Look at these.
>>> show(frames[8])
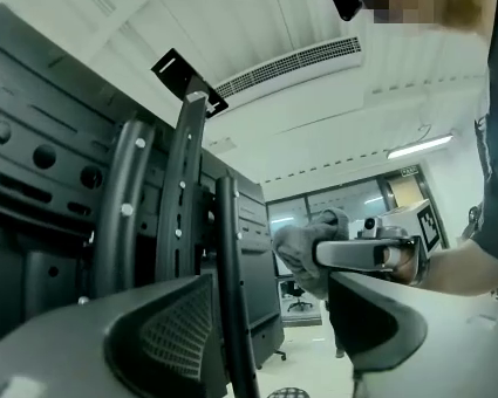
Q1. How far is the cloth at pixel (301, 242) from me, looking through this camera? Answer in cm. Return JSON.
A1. {"result_cm": 17.3}

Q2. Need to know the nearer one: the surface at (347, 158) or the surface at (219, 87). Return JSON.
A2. {"result": "surface at (219, 87)"}

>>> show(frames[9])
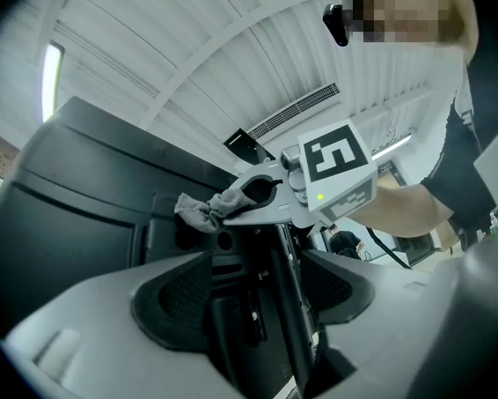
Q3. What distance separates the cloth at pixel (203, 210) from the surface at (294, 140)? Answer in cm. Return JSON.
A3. {"result_cm": 171.6}

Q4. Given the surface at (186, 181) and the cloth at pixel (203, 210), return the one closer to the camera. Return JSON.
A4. {"result": "cloth at pixel (203, 210)"}

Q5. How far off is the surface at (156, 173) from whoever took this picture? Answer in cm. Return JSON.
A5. {"result_cm": 26.0}

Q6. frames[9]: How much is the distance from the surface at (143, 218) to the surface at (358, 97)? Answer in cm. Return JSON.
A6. {"result_cm": 251.0}

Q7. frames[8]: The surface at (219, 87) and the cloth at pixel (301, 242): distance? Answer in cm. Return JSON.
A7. {"result_cm": 157.2}

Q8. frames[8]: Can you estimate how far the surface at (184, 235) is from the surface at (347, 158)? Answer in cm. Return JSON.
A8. {"result_cm": 351.8}

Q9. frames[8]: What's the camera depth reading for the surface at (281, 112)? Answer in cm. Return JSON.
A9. {"result_cm": 157.6}

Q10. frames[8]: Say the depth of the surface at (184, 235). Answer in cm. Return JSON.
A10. {"result_cm": 30.6}

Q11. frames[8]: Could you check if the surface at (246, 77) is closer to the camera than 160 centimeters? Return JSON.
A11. {"result": true}

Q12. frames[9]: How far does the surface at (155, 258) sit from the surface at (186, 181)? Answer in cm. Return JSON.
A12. {"result_cm": 21.9}

